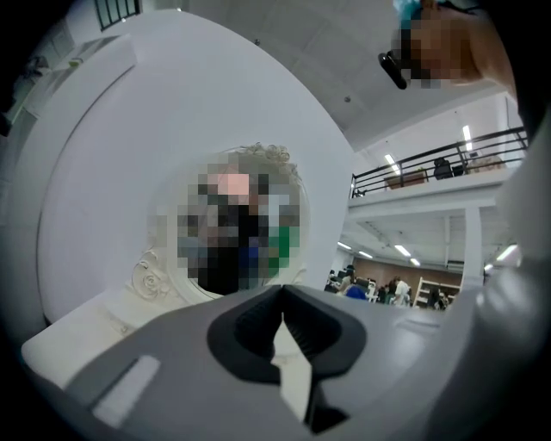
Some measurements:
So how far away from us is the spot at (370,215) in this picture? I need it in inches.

97 inches.

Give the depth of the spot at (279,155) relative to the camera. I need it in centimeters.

51 centimeters.

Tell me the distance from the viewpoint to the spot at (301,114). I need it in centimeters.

65 centimeters.

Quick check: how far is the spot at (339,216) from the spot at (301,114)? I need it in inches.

26 inches.

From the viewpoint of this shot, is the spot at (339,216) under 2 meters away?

Yep.

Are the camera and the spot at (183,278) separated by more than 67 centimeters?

Nope.

